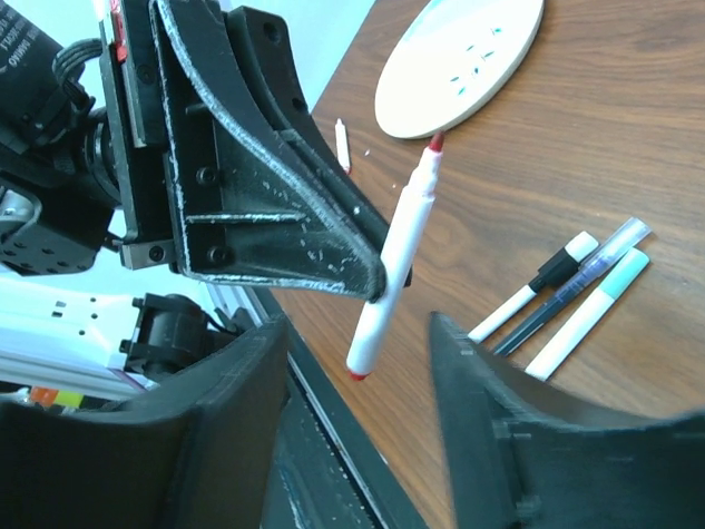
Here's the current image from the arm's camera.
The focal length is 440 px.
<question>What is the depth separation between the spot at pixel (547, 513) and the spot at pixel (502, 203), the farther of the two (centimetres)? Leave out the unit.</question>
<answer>28.6</answer>
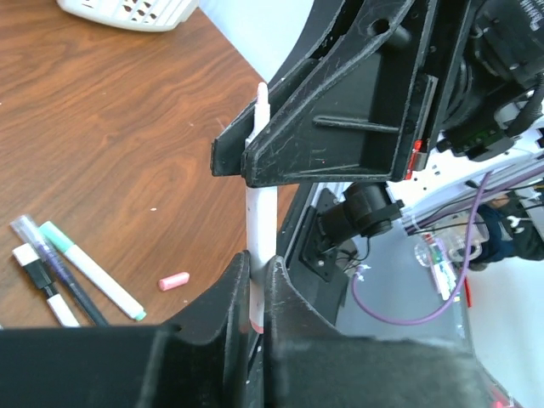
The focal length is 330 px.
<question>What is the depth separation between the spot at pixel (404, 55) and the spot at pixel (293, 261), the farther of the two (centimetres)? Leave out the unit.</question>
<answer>36.6</answer>
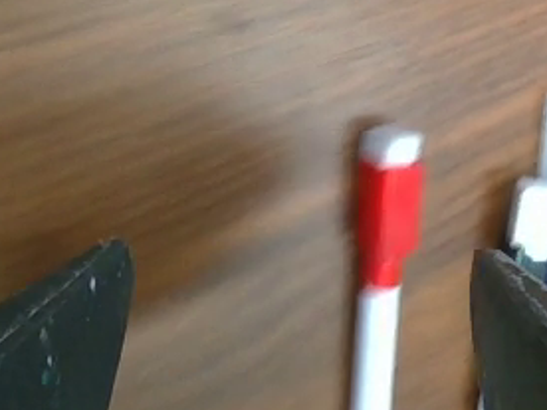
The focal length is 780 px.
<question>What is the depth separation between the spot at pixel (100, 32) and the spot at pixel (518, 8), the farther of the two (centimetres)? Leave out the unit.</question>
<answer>3.4</answer>
